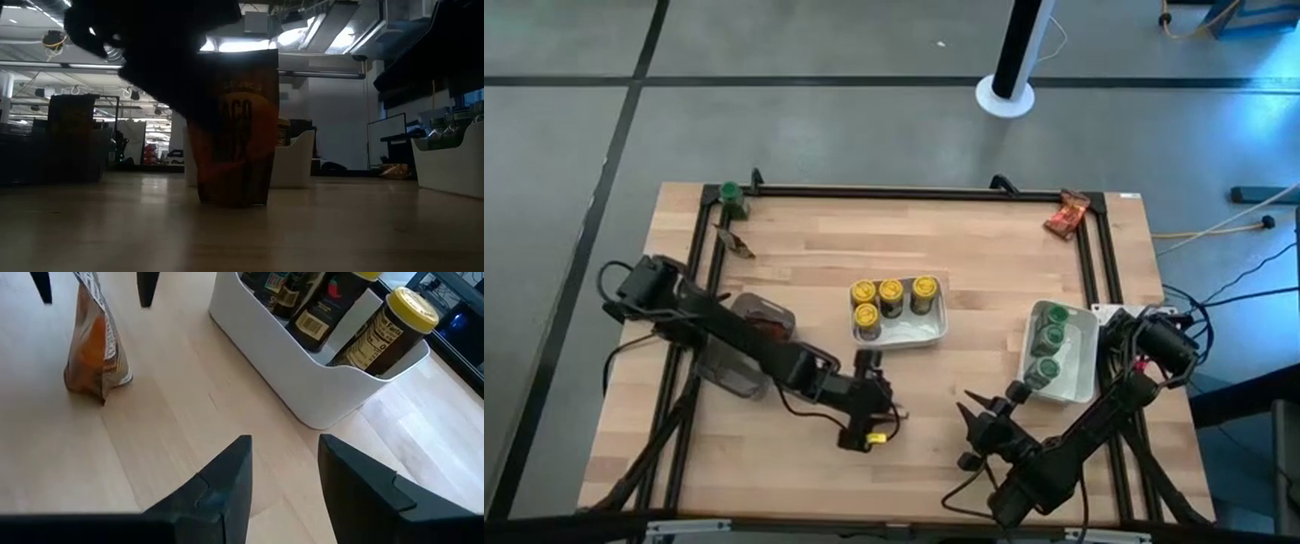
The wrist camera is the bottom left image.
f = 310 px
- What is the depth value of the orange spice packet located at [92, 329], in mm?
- About 180 mm.
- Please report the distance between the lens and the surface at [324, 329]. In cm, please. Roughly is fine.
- About 31 cm.
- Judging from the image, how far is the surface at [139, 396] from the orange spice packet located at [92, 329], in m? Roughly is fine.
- About 0.07 m.
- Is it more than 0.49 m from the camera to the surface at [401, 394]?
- No.
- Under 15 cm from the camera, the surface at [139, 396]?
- No.
